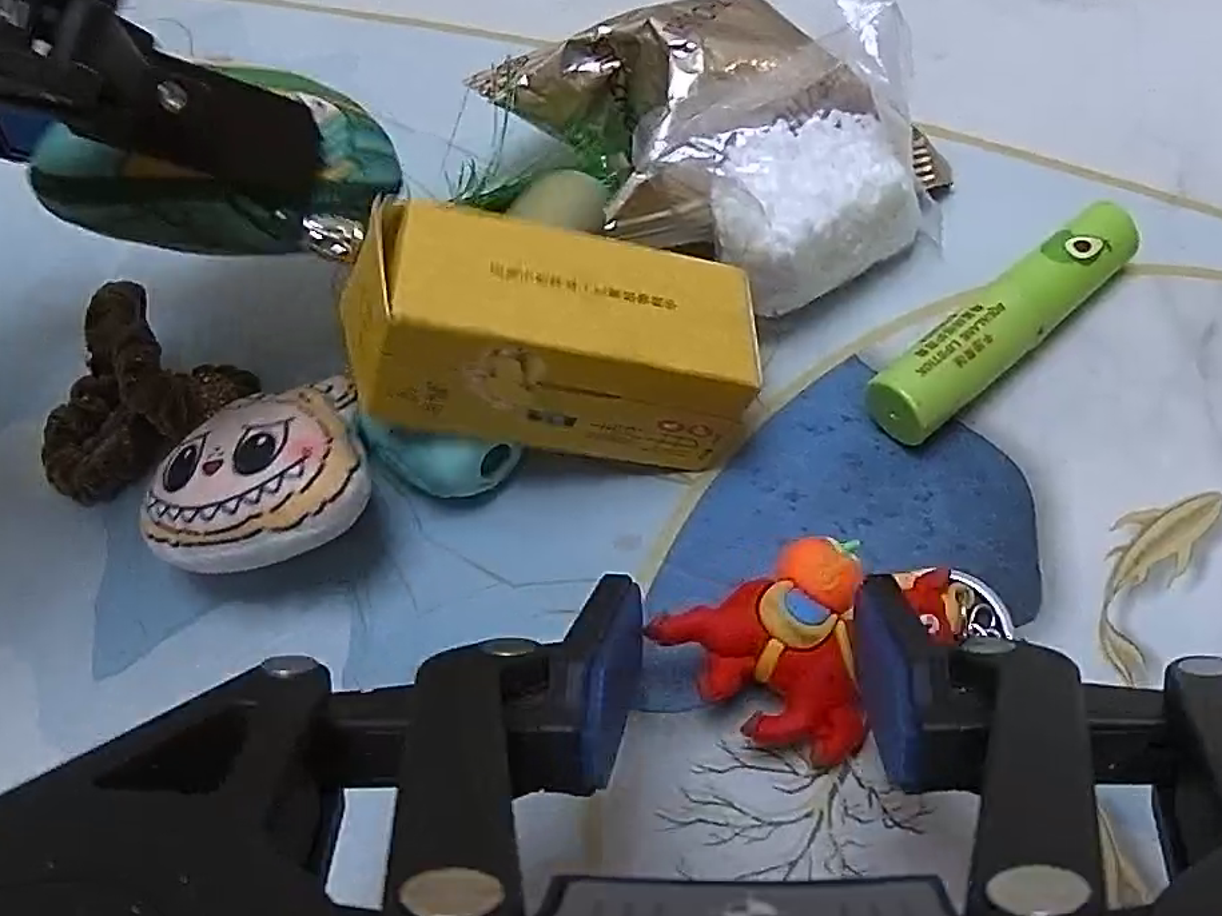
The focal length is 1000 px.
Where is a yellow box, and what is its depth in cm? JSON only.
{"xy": [500, 330], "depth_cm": 16.8}
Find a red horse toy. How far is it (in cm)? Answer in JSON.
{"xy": [781, 630], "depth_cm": 16.8}
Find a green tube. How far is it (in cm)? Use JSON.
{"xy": [1004, 323], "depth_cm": 20.8}
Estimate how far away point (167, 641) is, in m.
0.185
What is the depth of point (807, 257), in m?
0.212
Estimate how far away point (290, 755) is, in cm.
7.3
